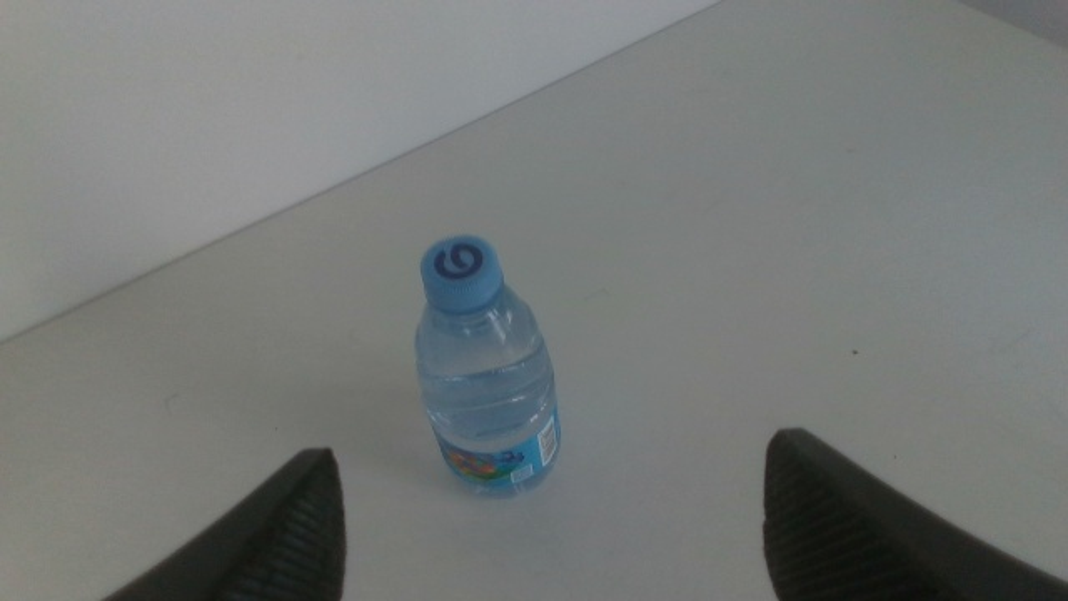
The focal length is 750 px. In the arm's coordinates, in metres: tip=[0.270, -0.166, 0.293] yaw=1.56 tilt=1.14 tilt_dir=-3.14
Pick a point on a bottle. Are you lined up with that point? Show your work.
Bottle: at (486, 376)
Spot straight below the gripper: below the picture
Offset right in the picture ≈ -0.035 m
Offset up in the picture ≈ 0.141 m
Picture right, in the arm's axes = (cos(yaw), sin(yaw)) = (cos(1.56), sin(1.56)) = (0.011, 1.000)
Picture up, in the arm's axes = (-sin(yaw), cos(yaw)) = (-1.000, 0.011)
Move = offset right * picture right + offset up * picture up = -0.035 * (0.011, 1.000) + 0.141 * (-1.000, 0.011) = (-0.141, -0.033) m
New position = tip + move = (0.270, -0.166) + (-0.141, -0.033) = (0.129, -0.199) m
Length of the move = sqrt((-0.141)^2 + (-0.033)^2) = 0.145 m
Lined up (within 0.02 m)? 0.145 >= 0.02, so no
